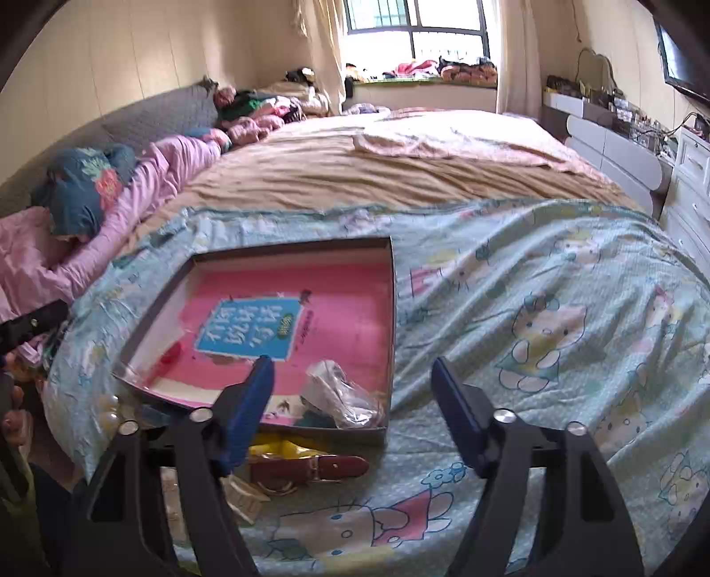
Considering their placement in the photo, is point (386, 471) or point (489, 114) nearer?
point (386, 471)

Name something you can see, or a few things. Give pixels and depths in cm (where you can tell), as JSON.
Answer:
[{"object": "shallow dark-rimmed box", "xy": [392, 310]}, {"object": "red-brown strap", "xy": [319, 468], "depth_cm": 12.9}, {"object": "crumpled clear bag", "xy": [341, 392]}]

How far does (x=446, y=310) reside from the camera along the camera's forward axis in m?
0.264

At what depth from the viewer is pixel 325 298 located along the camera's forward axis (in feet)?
1.011

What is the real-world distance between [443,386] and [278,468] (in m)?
0.119

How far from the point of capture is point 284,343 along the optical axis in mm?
266

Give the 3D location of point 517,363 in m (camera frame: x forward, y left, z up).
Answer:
(0.205, -0.147, -0.064)

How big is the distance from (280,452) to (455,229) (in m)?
0.347

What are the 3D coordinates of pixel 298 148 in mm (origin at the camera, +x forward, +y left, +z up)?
(936, 207, 556)

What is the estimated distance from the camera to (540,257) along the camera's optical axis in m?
0.287

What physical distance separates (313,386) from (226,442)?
0.139 meters

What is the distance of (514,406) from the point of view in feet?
0.590

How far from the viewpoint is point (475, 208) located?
1.292ft

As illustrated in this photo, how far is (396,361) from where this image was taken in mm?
239

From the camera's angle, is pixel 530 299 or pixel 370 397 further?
pixel 530 299

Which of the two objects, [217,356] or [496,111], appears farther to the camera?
[496,111]

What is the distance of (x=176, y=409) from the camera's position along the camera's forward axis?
0.190 meters

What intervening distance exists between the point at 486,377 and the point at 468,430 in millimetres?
157
